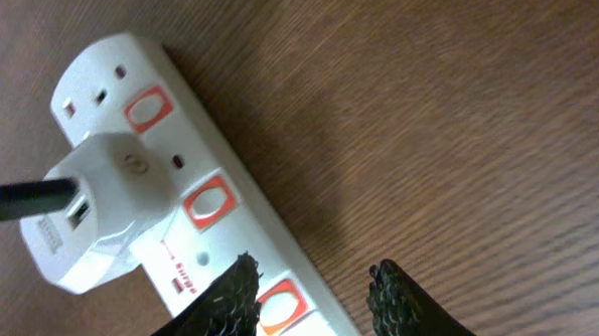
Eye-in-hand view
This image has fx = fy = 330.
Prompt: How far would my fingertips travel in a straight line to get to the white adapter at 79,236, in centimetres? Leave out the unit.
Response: 9.7

